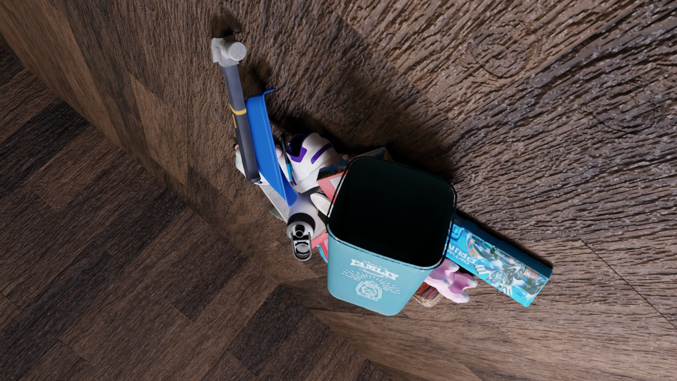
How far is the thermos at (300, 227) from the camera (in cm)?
113.6
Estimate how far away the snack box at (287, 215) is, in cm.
125.8
